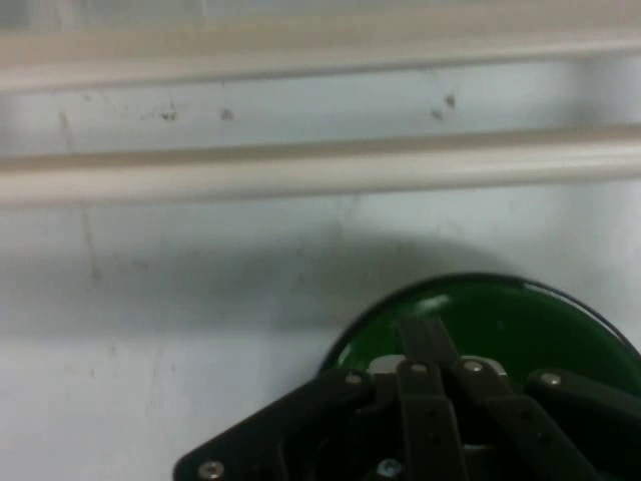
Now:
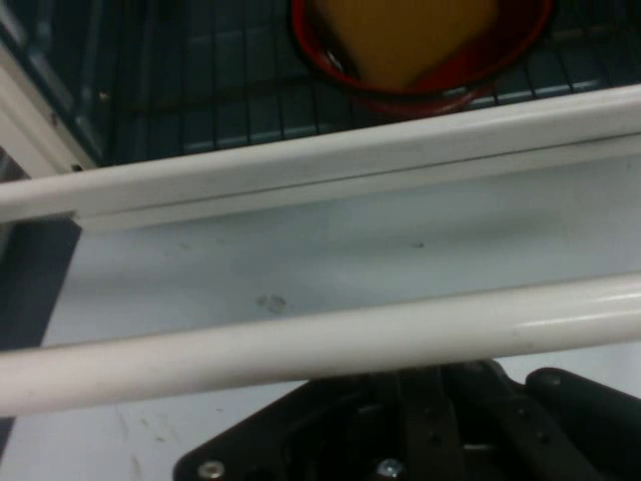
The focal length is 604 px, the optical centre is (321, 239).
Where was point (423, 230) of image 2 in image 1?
out of view
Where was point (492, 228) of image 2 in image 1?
out of view
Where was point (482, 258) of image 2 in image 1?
out of view
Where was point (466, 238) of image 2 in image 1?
out of view
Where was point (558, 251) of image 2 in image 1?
out of view
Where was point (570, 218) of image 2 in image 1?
out of view
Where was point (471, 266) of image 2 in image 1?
out of view
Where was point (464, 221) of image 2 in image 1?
out of view
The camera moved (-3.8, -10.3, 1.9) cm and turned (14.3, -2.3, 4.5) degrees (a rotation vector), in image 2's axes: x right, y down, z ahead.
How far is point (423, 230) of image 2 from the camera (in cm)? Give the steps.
Match in image 1: out of view, so can't triangulate
Depth by eye ≈ 40.5 cm
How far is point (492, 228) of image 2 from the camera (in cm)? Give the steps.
Match in image 1: out of view, so can't triangulate
Depth by eye ≈ 40.0 cm
